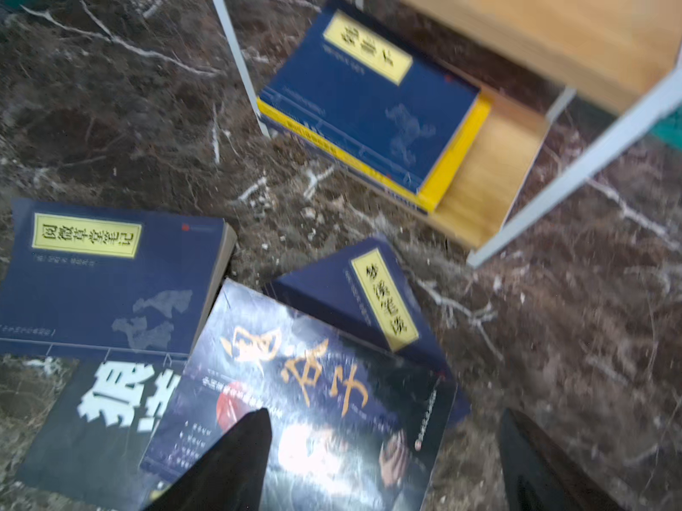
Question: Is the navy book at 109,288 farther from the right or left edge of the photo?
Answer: right

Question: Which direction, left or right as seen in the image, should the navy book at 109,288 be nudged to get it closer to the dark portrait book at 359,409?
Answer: right

